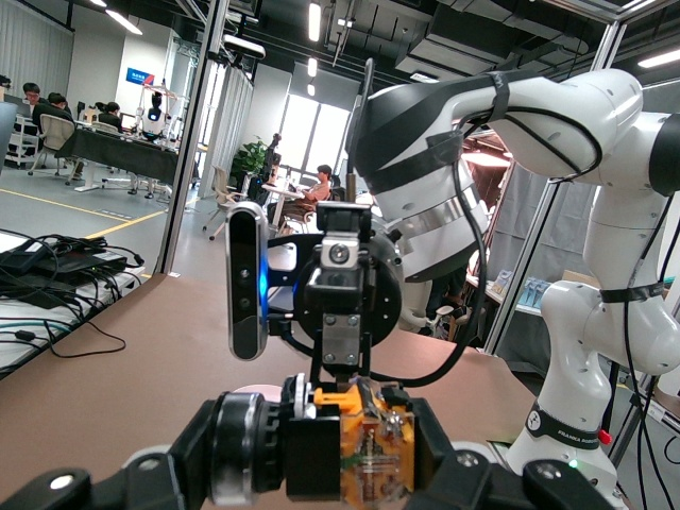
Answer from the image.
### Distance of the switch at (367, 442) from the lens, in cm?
Roughly 13.1 cm from the viewpoint.

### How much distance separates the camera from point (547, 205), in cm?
145.3 cm from the camera.

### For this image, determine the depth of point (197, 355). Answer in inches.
It's about 36.9 in away.

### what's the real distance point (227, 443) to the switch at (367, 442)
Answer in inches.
Estimated: 1.7 in.

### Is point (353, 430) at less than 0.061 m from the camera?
no

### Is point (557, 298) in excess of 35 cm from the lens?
yes

